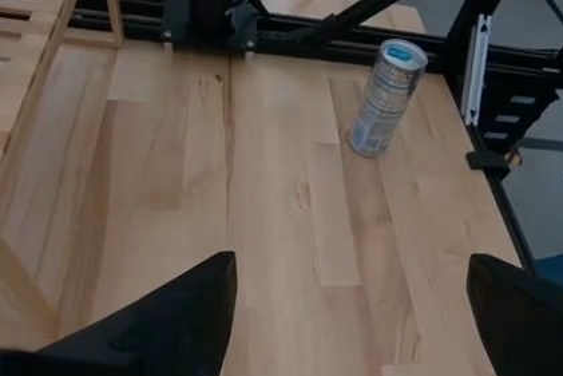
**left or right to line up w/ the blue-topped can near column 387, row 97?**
Right

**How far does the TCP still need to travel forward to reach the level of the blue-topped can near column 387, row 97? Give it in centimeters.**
38.3 centimeters

